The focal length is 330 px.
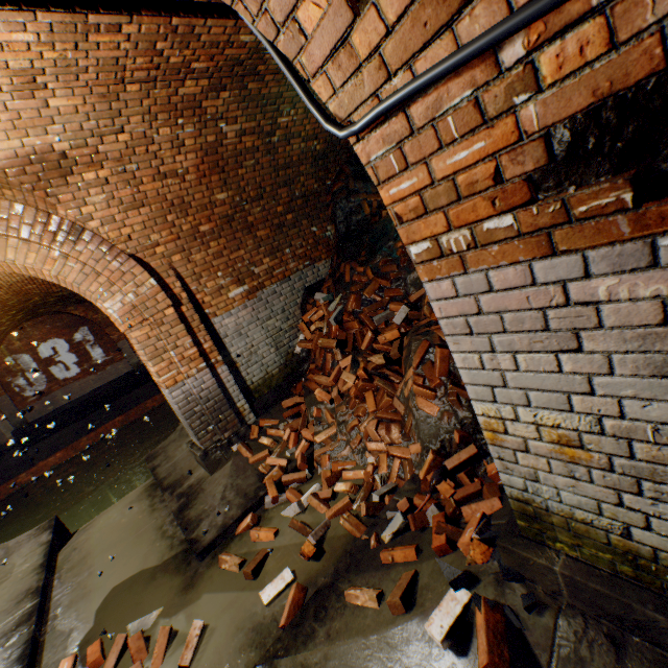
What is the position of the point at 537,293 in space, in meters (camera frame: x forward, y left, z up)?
(1.19, -0.72, 0.14)

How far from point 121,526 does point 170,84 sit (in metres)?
6.15

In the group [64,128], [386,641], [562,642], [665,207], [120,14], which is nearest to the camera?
[665,207]

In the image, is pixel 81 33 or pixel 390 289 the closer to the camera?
pixel 81 33

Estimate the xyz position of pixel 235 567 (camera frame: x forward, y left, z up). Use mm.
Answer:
(3475, 1026, -2427)

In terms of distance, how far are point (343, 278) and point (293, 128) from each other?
2.53 m

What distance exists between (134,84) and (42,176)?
1404mm

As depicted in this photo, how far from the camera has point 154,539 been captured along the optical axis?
4.57 meters

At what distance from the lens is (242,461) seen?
196 inches

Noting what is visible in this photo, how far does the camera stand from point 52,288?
1059cm

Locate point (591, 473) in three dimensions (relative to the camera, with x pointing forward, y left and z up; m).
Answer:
(1.40, -1.08, -0.58)

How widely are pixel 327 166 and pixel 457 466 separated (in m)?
5.70

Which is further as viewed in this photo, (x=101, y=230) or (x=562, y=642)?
(x=101, y=230)

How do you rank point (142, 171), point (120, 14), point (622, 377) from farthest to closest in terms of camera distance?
1. point (142, 171)
2. point (120, 14)
3. point (622, 377)

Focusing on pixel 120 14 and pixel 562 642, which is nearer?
pixel 562 642

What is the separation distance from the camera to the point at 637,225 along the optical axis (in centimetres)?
90

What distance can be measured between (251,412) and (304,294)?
2.27 meters

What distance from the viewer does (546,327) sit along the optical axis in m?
1.23

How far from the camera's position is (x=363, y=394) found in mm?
4297

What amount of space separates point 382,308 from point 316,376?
144cm

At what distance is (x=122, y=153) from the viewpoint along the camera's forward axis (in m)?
3.91

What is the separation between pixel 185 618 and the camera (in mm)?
3199

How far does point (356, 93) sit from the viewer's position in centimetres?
124
